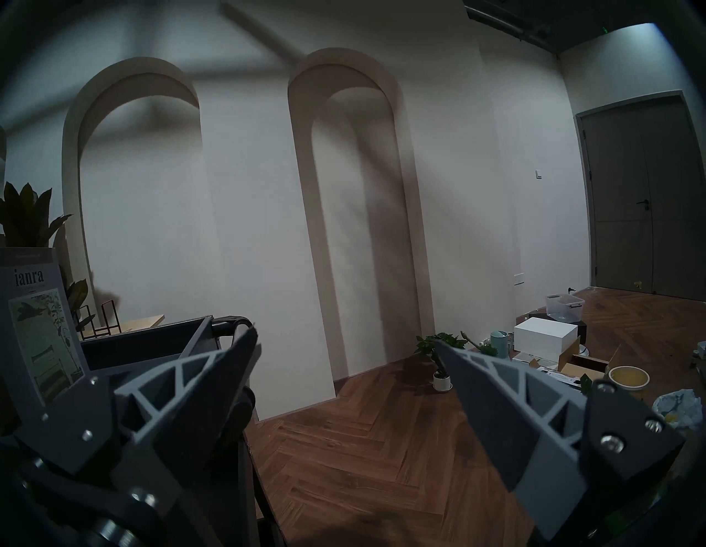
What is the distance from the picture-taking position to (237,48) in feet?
4.372

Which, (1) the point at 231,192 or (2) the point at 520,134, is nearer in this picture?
(1) the point at 231,192

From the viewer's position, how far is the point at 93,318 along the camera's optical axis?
1.221 metres

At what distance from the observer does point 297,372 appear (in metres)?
1.572

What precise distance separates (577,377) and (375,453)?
103.1cm

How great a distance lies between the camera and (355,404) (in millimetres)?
1566

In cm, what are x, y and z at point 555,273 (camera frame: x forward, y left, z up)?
(273.2, -228.9, -1.3)

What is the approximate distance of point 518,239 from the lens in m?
2.474

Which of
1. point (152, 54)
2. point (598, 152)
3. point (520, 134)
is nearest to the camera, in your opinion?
point (152, 54)

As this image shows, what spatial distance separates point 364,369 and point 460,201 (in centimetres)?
141.4

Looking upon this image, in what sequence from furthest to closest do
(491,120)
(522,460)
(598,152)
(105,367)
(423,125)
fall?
(598,152), (491,120), (423,125), (105,367), (522,460)

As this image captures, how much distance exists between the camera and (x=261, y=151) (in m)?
1.430

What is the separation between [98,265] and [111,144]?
717 millimetres

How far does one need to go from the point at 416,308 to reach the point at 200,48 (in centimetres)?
221.7

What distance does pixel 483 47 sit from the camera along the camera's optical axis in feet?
7.407

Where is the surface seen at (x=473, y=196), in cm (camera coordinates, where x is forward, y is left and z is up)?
(194.4, -93.3, 56.8)

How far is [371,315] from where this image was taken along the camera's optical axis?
76.12 inches

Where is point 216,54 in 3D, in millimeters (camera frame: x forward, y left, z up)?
(1297, 755, 1238)

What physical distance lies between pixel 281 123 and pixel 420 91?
1.024 meters

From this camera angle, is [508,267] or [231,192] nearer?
[231,192]

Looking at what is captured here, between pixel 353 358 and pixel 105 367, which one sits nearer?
pixel 105 367

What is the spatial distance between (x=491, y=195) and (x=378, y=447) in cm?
190.4

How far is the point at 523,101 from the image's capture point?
2463 mm
